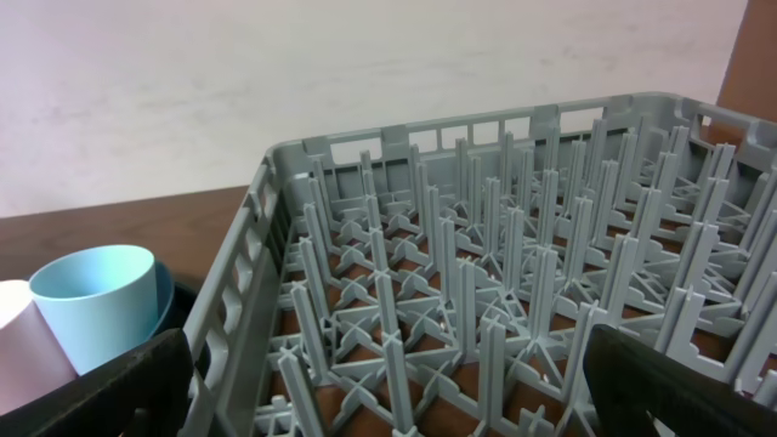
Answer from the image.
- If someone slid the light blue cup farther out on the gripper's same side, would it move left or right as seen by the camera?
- left
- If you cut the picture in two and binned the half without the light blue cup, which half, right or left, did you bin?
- right
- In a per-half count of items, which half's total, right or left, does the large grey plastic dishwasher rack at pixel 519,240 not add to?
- left
